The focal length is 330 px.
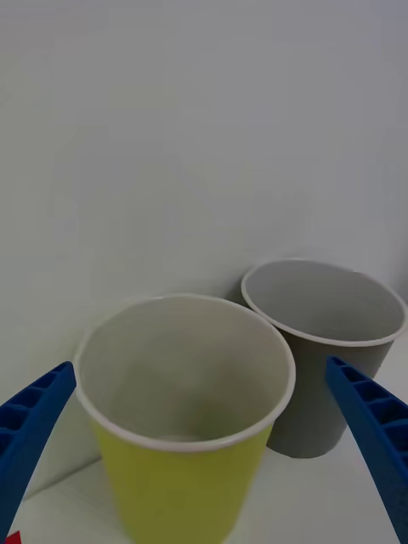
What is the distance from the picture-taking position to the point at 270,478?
444 mm

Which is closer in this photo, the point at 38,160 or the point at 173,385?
the point at 38,160

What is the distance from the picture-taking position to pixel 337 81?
0.444m

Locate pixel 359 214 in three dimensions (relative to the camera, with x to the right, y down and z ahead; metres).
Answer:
(0.284, -0.108, 0.605)

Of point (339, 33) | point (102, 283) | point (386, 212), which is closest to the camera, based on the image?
point (102, 283)

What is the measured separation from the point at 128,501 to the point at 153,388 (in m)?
0.146

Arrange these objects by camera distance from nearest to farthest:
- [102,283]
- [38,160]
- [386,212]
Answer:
[38,160]
[102,283]
[386,212]

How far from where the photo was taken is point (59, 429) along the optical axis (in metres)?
0.398

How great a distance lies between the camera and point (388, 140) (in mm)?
565

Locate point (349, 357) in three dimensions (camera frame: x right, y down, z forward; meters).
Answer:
(0.158, 0.090, 0.357)

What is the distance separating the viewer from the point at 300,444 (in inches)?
17.92

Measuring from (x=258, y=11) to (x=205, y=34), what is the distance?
0.235 feet

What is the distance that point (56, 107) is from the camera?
270mm

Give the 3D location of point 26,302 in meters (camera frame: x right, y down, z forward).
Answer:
(-0.167, 0.027, 0.314)

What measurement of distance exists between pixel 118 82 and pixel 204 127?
0.333 ft

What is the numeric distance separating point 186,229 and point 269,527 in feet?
1.202

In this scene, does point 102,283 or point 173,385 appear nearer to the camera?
point 102,283

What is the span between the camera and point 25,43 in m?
0.243

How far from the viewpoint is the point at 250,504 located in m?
0.413

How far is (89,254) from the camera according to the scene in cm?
33.4

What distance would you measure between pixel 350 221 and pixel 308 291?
0.169 meters

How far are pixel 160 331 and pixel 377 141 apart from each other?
0.469 m
